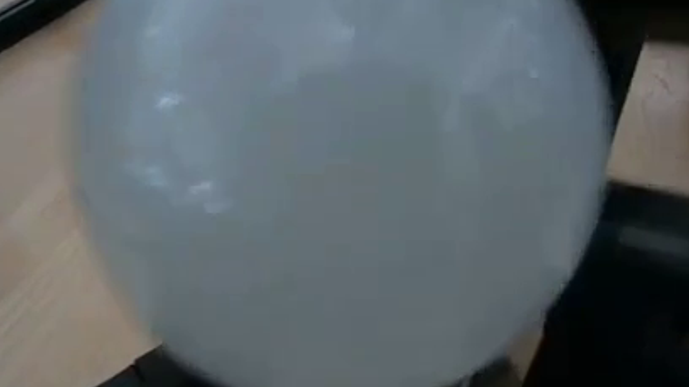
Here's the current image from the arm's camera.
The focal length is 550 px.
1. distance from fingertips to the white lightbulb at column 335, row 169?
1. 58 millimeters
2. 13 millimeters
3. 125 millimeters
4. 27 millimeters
1
